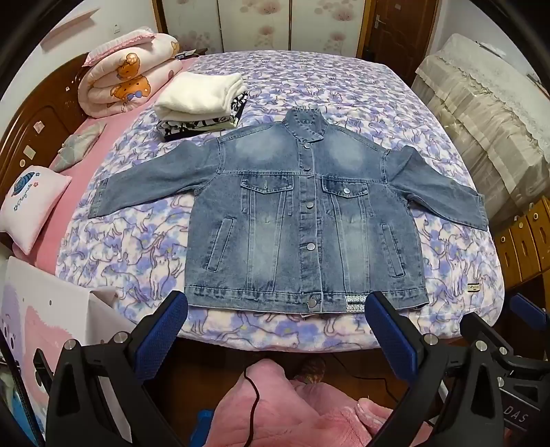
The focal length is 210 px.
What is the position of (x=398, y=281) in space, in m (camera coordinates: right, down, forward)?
(0.272, 0.105, 0.396)

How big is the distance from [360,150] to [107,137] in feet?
3.65

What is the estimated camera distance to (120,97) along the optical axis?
762 millimetres

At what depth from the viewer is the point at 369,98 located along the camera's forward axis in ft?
2.49

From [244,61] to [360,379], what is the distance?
1.91 meters

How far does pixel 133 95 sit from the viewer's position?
781mm

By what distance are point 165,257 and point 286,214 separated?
0.29 metres

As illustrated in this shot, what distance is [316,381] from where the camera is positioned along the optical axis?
695 millimetres

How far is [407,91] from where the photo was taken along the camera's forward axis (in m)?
0.83

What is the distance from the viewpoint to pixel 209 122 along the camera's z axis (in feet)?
2.00

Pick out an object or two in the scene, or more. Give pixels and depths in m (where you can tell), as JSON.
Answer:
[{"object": "purple floral blanket", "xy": [361, 102], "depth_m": 0.730}, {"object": "rolled quilt", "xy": [127, 79], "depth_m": 0.696}, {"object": "blue denim jacket", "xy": [303, 220], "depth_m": 0.476}, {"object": "small pillow", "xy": [31, 203]}]

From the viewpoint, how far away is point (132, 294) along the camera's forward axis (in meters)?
0.39

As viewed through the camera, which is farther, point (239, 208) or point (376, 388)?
point (376, 388)

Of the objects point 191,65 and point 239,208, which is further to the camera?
point 191,65

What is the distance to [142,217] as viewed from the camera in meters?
0.48

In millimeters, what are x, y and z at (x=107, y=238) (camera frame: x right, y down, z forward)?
(-460, 14, 454)

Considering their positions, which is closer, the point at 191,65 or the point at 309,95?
the point at 309,95

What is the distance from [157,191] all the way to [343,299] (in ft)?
1.73
